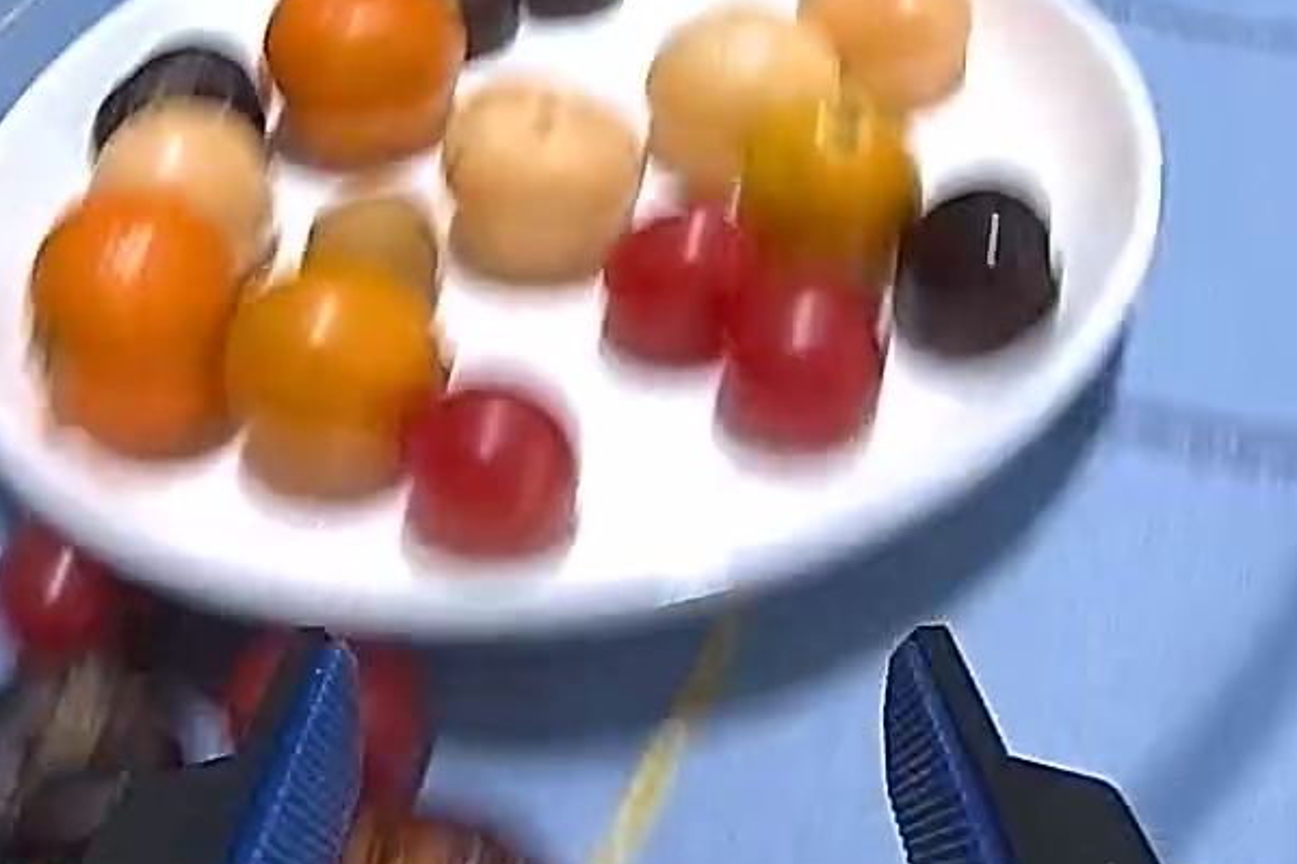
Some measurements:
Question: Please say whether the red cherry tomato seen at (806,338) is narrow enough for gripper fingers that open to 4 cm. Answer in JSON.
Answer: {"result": true}

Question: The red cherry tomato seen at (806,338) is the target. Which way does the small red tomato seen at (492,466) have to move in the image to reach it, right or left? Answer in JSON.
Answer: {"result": "right"}

